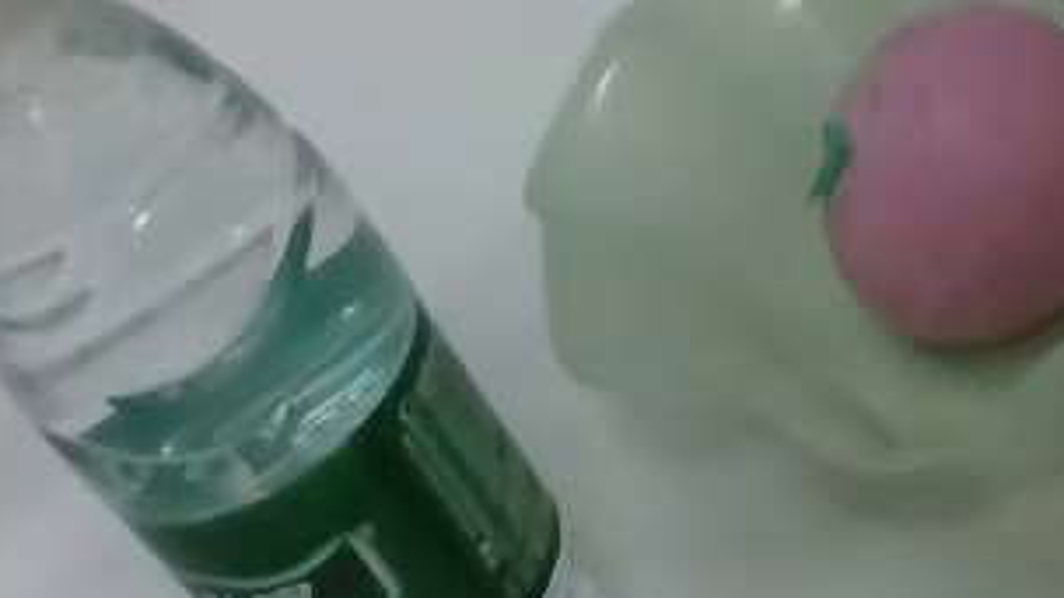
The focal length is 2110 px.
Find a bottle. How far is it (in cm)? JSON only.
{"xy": [173, 281], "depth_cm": 30.0}
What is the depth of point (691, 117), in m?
0.468
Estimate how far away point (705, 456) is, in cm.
44.4
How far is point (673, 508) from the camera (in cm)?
43.7
